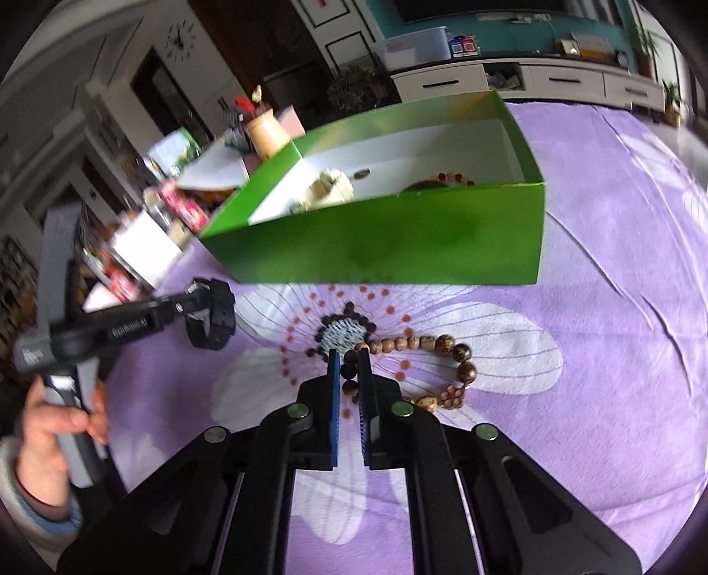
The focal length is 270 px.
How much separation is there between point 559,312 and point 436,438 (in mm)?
122

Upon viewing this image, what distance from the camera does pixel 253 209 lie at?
0.292 metres

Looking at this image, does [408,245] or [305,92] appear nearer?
[408,245]

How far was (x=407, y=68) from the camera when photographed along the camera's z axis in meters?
1.284

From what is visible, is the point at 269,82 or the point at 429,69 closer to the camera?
the point at 429,69

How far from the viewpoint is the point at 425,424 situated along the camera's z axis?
6.9 centimetres

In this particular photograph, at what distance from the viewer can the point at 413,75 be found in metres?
1.295

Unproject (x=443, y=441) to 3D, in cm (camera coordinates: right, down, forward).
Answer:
(2.5, 4.1, 6.1)

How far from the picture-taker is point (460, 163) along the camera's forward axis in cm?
25.7

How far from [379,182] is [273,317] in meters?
0.192

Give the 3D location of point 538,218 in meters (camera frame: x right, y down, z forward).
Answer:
(0.093, -0.034, 0.107)

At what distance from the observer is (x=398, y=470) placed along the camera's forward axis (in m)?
0.115

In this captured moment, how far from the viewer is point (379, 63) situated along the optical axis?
1.469 m

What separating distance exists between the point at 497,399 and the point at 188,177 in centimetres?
60.0

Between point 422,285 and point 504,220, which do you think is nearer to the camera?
point 504,220

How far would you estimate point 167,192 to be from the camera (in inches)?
17.24

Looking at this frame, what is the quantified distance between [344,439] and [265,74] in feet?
12.396

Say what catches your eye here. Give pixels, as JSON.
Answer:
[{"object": "brown bead bracelet", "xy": [442, 345]}]
